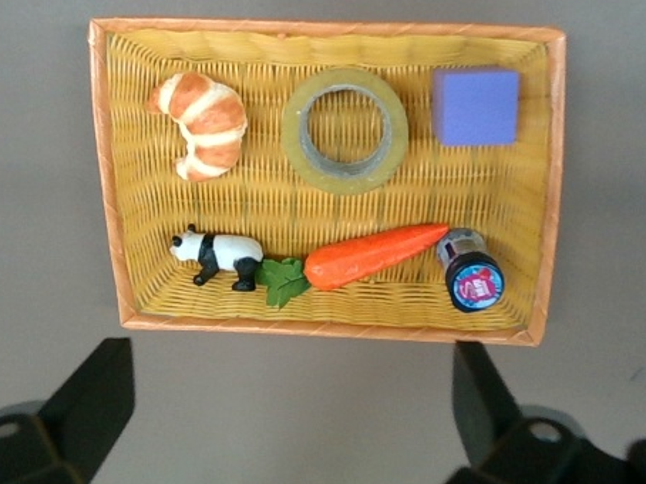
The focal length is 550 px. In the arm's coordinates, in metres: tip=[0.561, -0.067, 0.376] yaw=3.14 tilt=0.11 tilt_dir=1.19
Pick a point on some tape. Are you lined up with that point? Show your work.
Tape: at (343, 128)
Going straight down, the gripper lands at: (332, 155)
Gap right in the picture ≈ 0.011 m
Gap up in the picture ≈ 0.027 m
Picture right, in the arm's axes = (cos(yaw), sin(yaw)) = (cos(3.14), sin(3.14)) = (-1.000, 0.002)
Picture up, in the arm's axes = (-sin(yaw), cos(yaw)) = (-0.002, -1.000)
Move = gap right * picture right + gap up * picture up = 0.011 * (-1.000, 0.002) + 0.027 * (-0.002, -1.000) = (-0.011, -0.027) m
New position = tip + move = (0.561, -0.067) + (-0.011, -0.027) = (0.550, -0.094) m
Distance to move = sqrt((-0.011)^2 + (-0.027)^2) = 0.029 m
Lined up (within 0.02 m)? 0.029 >= 0.02, so no
